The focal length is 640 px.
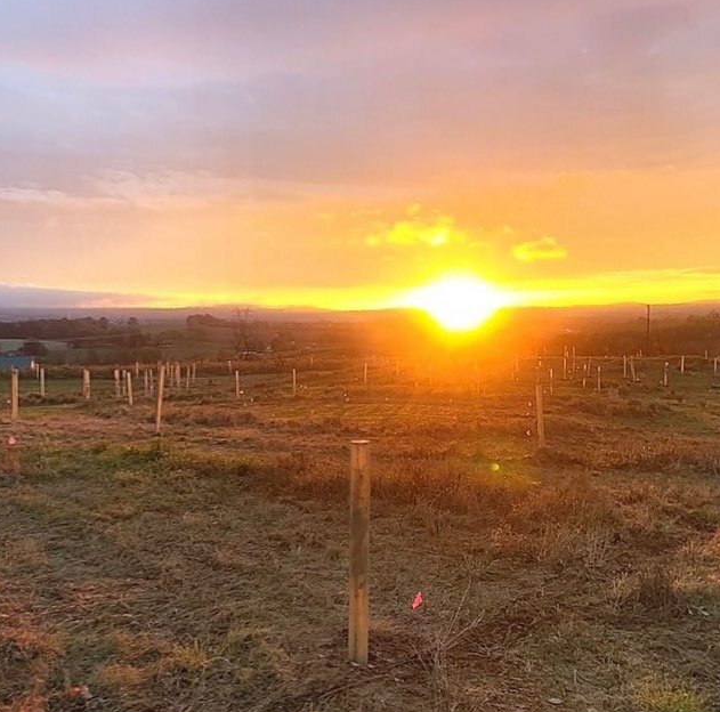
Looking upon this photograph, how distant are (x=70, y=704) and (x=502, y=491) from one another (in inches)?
236

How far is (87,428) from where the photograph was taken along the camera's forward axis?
53.3 ft

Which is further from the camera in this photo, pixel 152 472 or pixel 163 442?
pixel 163 442

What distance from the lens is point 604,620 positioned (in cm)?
499

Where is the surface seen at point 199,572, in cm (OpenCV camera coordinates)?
(-153, 206, 598)

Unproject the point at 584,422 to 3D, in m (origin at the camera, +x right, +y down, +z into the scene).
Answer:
(6.14, 1.84, 17.24)

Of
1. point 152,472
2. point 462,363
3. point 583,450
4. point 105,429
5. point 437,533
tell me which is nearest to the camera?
point 437,533

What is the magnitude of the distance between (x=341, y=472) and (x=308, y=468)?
58 cm

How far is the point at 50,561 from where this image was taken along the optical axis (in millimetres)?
6201

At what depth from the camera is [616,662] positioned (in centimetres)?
432

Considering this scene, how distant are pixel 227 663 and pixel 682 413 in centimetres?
1994

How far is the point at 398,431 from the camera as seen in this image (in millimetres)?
15328

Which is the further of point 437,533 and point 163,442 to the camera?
point 163,442

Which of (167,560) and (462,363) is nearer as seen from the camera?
(167,560)

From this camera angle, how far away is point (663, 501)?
8.45 meters

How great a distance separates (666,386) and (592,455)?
72.0 feet

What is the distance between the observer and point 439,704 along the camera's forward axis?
12.3 feet

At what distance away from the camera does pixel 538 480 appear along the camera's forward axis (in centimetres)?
1017

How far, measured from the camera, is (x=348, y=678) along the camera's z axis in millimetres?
4050

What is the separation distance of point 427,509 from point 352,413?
41.8 feet

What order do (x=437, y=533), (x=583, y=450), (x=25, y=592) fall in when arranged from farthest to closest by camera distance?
(x=583, y=450), (x=437, y=533), (x=25, y=592)

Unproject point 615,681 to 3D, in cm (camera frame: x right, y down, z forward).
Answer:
(167, 213, 405)

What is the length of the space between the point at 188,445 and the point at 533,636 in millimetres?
10099
